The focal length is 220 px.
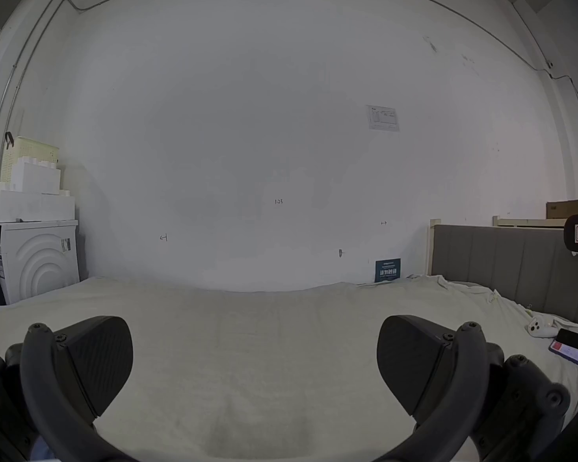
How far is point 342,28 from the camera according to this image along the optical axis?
44.96 inches

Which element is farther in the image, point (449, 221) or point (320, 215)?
point (449, 221)

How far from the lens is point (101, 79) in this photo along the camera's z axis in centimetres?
95.9

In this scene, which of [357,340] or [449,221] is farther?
[449,221]

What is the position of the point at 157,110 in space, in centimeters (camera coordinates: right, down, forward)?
(-78.5, -72.4, 105.1)

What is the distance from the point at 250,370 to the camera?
19.18 inches

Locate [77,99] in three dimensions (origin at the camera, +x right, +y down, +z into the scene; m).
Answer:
(-1.582, -0.983, 0.946)

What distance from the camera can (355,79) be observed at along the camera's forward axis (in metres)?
1.18

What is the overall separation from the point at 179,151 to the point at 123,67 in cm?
88.4

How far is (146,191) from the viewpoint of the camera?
1.09 metres

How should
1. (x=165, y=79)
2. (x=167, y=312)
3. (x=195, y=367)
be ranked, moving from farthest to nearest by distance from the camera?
1. (x=165, y=79)
2. (x=167, y=312)
3. (x=195, y=367)

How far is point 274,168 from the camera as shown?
1164 mm

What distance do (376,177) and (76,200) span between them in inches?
77.43

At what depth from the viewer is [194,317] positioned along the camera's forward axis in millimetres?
745

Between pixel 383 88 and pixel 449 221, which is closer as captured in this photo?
pixel 383 88

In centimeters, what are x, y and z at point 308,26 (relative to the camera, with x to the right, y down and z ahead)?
(20.2, -139.7, 111.3)

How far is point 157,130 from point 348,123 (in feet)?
3.77

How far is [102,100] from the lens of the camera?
984mm

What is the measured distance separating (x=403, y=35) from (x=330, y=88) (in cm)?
101.4

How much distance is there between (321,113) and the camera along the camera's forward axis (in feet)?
3.84

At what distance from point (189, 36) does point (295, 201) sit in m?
1.37

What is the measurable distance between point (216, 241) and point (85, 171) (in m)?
1.06

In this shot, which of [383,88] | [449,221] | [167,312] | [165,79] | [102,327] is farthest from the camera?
[449,221]
